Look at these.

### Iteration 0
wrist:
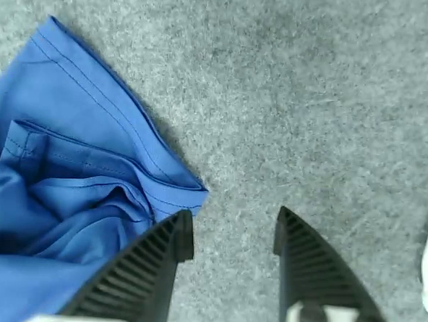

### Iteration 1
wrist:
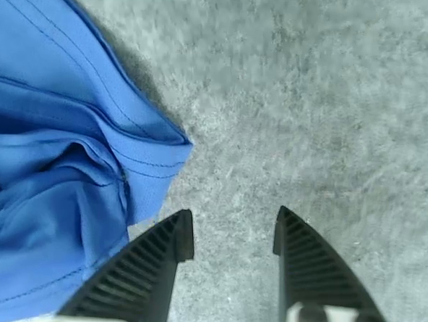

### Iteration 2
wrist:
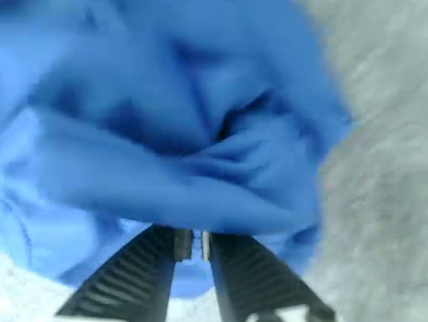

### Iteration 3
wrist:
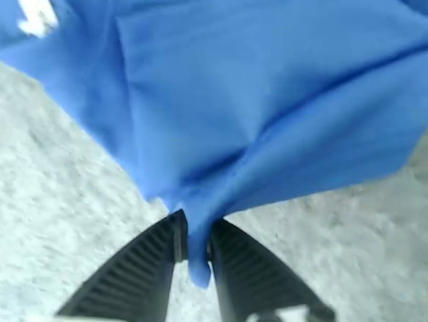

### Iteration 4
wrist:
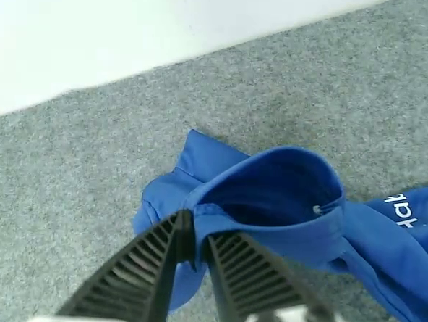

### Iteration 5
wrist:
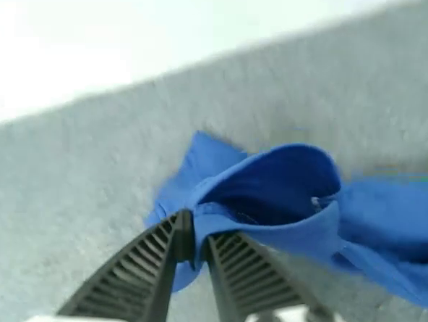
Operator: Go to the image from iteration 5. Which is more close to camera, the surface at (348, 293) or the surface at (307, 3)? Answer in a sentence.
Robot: Between the surface at (348, 293) and the surface at (307, 3), the one more in the foreground is the surface at (348, 293).
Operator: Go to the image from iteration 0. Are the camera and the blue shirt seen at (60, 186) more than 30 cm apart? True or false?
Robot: false
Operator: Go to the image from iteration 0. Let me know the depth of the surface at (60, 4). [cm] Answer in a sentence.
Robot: The surface at (60, 4) lies at roughly 19.4 cm from the camera.
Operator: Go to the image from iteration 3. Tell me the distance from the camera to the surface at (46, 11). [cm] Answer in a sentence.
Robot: The camera is separated from the surface at (46, 11) by 12.7 cm.
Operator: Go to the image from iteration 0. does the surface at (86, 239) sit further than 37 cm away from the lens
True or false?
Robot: false
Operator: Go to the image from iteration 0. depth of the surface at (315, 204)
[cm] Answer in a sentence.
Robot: The image puts the surface at (315, 204) at a depth of 22.0 cm.
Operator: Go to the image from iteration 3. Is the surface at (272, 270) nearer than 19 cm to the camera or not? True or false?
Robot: true
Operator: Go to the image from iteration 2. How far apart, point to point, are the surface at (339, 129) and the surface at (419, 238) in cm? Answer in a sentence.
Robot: In the real scene, the surface at (339, 129) and the surface at (419, 238) are separated by 10.5 cm, point to point.
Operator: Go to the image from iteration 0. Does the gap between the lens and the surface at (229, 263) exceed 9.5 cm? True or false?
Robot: true
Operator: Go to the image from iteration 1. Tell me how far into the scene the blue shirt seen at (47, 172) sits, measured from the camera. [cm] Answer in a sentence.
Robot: The camera sees the blue shirt seen at (47, 172) at a depth of 14.4 cm.
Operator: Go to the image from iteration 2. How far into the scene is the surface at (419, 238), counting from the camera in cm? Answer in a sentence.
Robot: The surface at (419, 238) sits 19.7 cm from the camera.
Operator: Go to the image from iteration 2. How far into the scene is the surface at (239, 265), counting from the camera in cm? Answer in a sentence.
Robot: The surface at (239, 265) lies at roughly 10.0 cm from the camera.
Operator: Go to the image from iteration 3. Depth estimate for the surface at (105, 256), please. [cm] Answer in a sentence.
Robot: The z-distance from the camera to the surface at (105, 256) is 18.7 cm.
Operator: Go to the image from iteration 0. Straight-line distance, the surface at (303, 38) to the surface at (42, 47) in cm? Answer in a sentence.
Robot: A straight line from the surface at (303, 38) to the surface at (42, 47) would be 15.2 cm long.
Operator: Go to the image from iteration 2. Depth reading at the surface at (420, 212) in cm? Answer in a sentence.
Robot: The z-distance from the camera to the surface at (420, 212) is 18.8 cm.
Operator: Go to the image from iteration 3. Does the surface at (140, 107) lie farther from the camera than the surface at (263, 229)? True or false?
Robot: false
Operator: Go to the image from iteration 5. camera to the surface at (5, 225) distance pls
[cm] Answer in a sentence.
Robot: In camera coordinates, the surface at (5, 225) has a depth of 39.1 cm.
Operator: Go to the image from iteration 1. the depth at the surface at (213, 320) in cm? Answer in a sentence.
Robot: From where the picture was taken, the surface at (213, 320) is about 23.4 cm away.
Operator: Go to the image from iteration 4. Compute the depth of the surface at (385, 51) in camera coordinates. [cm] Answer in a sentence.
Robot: The z-distance from the camera to the surface at (385, 51) is 35.5 cm.
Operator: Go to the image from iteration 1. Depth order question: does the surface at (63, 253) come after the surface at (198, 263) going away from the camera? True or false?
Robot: false
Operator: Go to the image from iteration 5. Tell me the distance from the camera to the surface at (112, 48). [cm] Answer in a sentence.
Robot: The surface at (112, 48) lies at roughly 37.1 cm from the camera.
